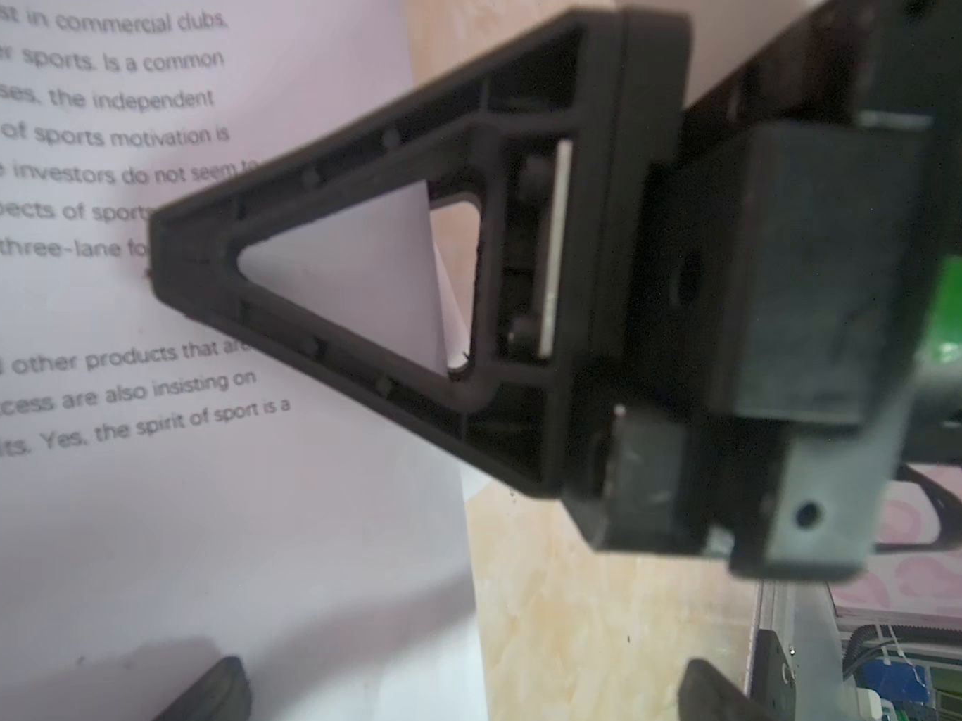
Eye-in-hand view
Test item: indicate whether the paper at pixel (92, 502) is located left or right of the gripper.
Left.

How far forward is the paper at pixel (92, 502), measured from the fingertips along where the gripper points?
0.9 centimeters.

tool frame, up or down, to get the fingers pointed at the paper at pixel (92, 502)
Up.

